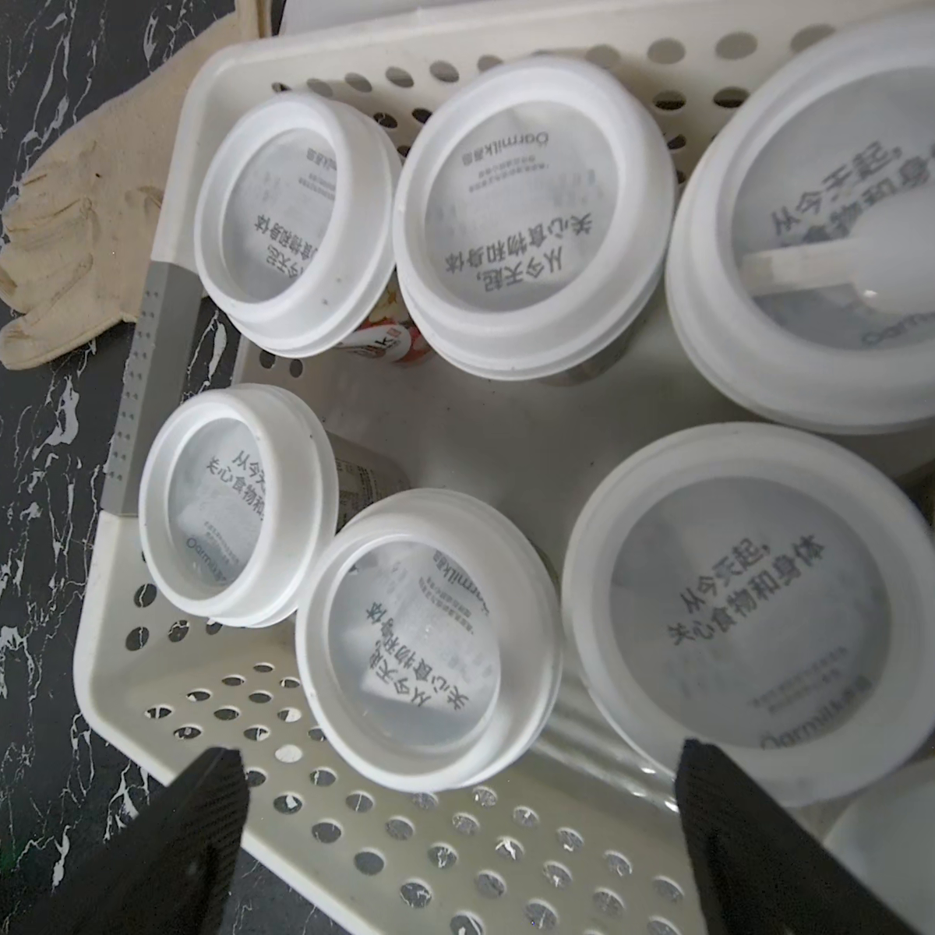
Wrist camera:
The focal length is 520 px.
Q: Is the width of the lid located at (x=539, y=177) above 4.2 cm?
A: yes
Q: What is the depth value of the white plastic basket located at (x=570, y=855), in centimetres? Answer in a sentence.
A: The range from the camera to the white plastic basket located at (x=570, y=855) is 16.4 cm.
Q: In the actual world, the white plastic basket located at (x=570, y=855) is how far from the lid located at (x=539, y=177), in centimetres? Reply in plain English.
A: Straight-line distance, the white plastic basket located at (x=570, y=855) to the lid located at (x=539, y=177): 18.3 cm.
